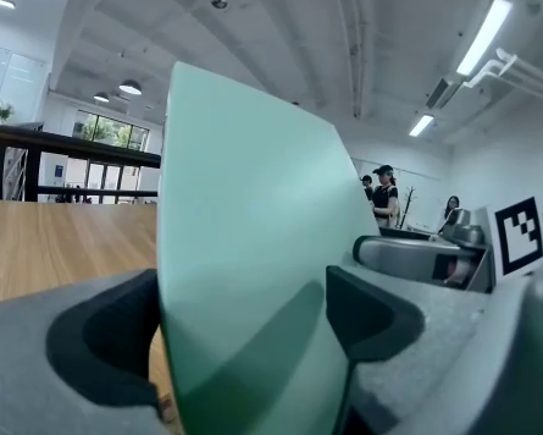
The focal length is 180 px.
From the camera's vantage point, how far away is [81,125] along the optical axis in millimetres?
3654

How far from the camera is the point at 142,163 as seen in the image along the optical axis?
81.8cm

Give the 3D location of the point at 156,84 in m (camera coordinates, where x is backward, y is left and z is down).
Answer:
(-4.213, 3.660, -4.177)

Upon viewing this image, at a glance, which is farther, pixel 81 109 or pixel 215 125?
pixel 81 109

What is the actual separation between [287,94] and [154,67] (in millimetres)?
4080

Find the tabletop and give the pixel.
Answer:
(4, 251)

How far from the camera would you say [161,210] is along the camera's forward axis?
0.080 m

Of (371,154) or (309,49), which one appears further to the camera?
(371,154)

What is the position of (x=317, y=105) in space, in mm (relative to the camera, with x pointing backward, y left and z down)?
(-5062, -1557, -3426)

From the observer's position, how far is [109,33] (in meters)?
1.768

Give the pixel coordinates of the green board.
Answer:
[249, 288]

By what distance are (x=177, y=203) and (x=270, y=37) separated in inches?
161.30

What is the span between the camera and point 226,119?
0.360ft

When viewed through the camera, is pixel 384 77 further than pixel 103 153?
Yes

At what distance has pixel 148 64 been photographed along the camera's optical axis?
3.161 metres

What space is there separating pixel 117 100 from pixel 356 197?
7.607m

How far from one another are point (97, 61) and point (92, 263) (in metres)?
6.478

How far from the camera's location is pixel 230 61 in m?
3.381

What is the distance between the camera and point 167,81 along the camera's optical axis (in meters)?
4.074
